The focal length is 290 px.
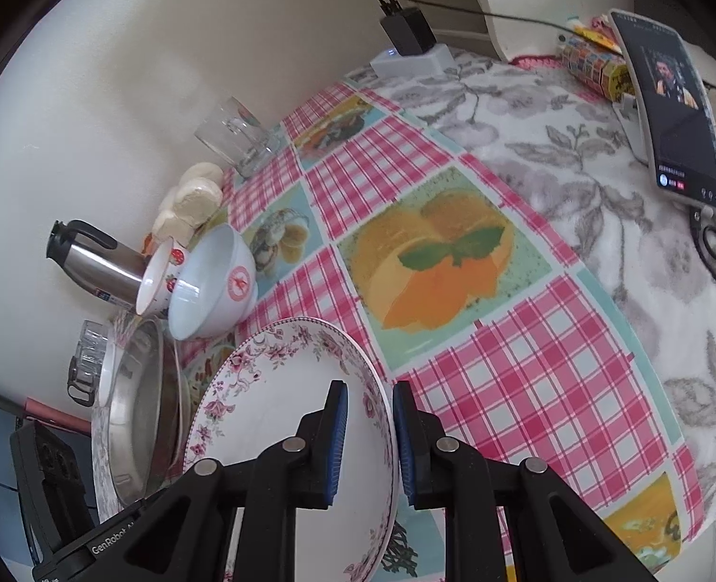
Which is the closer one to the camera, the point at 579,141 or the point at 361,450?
the point at 361,450

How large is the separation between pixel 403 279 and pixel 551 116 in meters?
0.201

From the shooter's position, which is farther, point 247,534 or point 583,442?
point 583,442

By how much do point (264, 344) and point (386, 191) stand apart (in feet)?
0.502

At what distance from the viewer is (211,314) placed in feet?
0.662

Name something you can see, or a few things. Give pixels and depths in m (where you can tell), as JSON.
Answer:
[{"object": "flask", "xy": [100, 262]}, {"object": "glass mug", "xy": [238, 134]}, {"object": "matt grey leaf-patterned cloth", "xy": [575, 167], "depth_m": 0.151}]

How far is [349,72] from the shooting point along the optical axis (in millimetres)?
455

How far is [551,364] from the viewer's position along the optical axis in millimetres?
121

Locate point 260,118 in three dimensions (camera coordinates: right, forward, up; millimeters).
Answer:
(-192, 483, 345)

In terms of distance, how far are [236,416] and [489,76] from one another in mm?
415

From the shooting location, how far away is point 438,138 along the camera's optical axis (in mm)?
230

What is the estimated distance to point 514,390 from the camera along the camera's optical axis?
0.413 ft

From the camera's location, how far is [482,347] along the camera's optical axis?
5.70 inches

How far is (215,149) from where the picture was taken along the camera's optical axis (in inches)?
14.56

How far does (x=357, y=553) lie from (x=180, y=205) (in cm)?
48.1

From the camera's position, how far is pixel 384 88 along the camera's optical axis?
0.326 metres

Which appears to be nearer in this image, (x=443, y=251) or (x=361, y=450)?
(x=361, y=450)

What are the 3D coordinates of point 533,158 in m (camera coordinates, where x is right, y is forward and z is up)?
(0.129, 0.172, 0.101)
